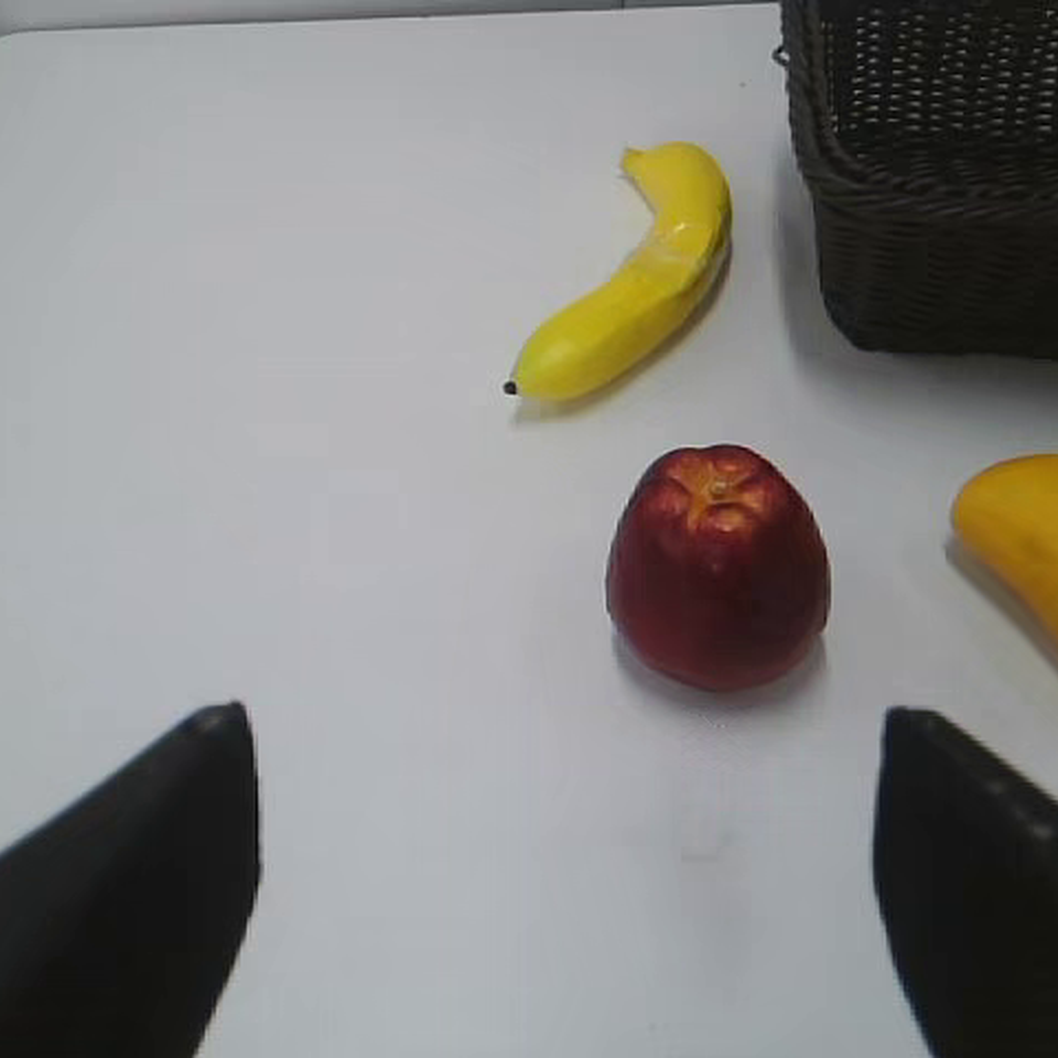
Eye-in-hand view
Let's figure out how wide the apple is. Measure in inches.
2.7
Estimate depth: the apple. Measure in inches.
12.1
